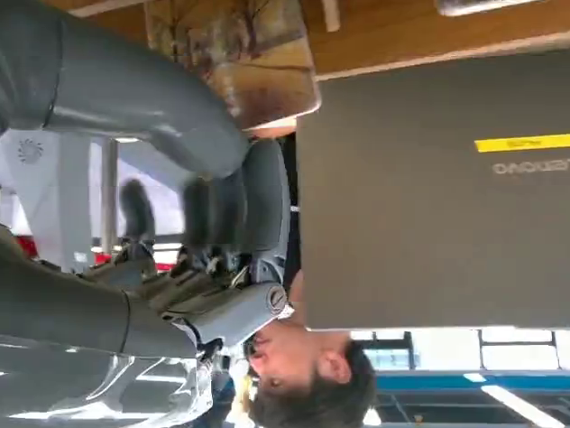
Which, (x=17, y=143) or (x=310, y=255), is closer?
(x=310, y=255)

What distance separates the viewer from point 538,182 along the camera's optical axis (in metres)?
0.29

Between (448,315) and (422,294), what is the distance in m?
0.02

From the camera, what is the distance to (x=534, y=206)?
286 millimetres

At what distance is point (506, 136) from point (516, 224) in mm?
77

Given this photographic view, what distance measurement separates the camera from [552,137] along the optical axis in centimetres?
31.2

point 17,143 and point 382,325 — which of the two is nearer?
point 382,325

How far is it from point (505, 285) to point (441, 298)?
0.04 meters

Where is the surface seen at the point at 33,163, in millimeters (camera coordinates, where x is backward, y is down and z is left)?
(-1171, -160, 801)

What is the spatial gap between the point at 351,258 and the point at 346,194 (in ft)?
0.17

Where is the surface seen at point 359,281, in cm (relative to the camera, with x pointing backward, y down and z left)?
(-27.1, 4.6, -5.0)

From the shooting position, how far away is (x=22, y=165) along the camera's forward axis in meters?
1.18

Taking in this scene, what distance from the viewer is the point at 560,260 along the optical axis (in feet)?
0.87

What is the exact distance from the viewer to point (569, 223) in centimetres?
27.7

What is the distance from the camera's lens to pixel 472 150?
1.031 ft

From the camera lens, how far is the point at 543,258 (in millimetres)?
267

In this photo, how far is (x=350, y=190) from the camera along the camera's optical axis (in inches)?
12.15

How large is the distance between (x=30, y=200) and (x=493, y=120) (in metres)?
1.28

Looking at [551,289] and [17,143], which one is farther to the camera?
[17,143]

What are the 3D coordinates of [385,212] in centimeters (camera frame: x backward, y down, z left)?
(-29.5, -0.1, -7.3)

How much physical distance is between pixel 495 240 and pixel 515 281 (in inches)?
1.16
